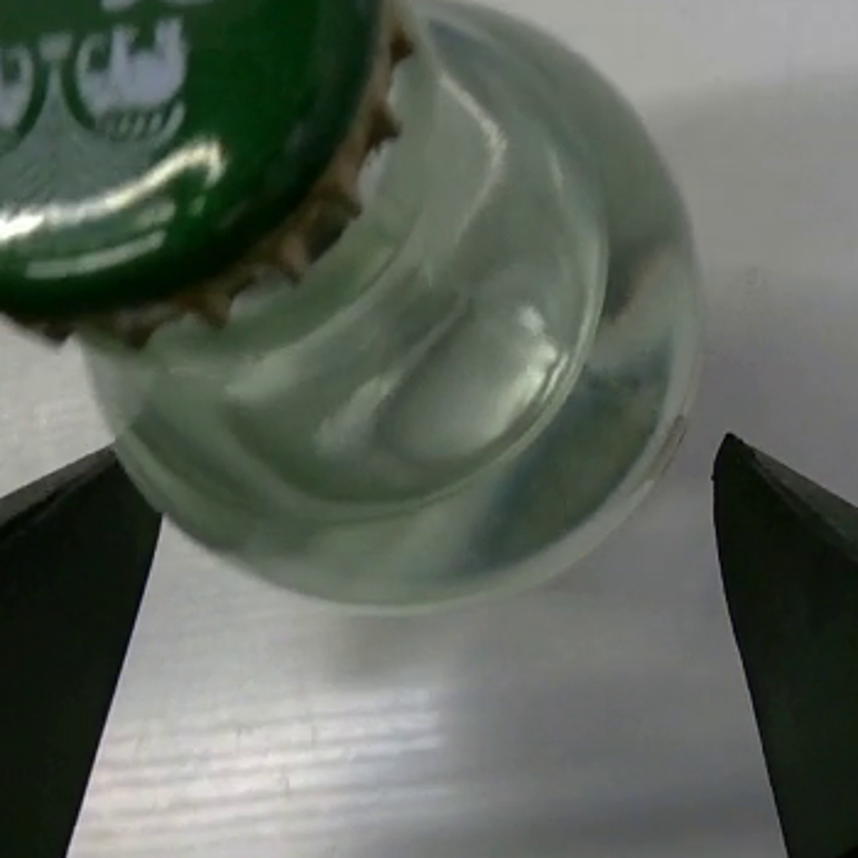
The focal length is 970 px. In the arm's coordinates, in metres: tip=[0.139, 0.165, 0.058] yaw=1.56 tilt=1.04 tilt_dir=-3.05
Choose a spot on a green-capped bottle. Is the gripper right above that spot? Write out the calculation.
Green-capped bottle: at (207, 121)
Where the gripper would land: (434, 470)
Error right in the picture ~ 0.015 m, ignoring height (the point only appears left of the landing spot because of the viewpoint)
Error up in the picture ~ 0.011 m
Picture right, in the arm's axes = (cos(yaw), sin(yaw)) = (cos(1.56), sin(1.56)) = (0.011, 1.000)
Picture up, in the arm's axes = (-sin(yaw), cos(yaw)) = (-1.000, 0.011)
Move = error right * picture right + error up * picture up = 0.015 * (0.011, 1.000) + 0.011 * (-1.000, 0.011) = (-0.011, 0.015) m
Goal = tip + move = (0.139, 0.165) + (-0.011, 0.015) = (0.128, 0.180) m
Length of the move = sqrt((-0.011)**2 + 0.015**2) = 0.019 m
Lined up (within 0.02 m)? 0.019 < 0.02, so yes
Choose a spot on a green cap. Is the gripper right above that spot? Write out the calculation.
Green cap: at (109, 6)
Where the gripper would land: (434, 470)
Error right in the picture ~ 0.010 m, ignoring height (the point only appears left of the landing spot because of the viewpoint)
Error up in the picture ~ 0.017 m
Picture right, in the arm's axes = (cos(yaw), sin(yaw)) = (cos(1.56), sin(1.56)) = (0.011, 1.000)
Picture up, in the arm's axes = (-sin(yaw), cos(yaw)) = (-1.000, 0.011)
Move = error right * picture right + error up * picture up = 0.010 * (0.011, 1.000) + 0.017 * (-1.000, 0.011) = (-0.017, 0.010) m
Goal = tip + move = (0.139, 0.165) + (-0.017, 0.010) = (0.122, 0.175) m
Length of the move = sqrt((-0.017)**2 + 0.010**2) = 0.01972 m
Lined up (within 0.02 m)? 0.01972 < 0.02, so yes
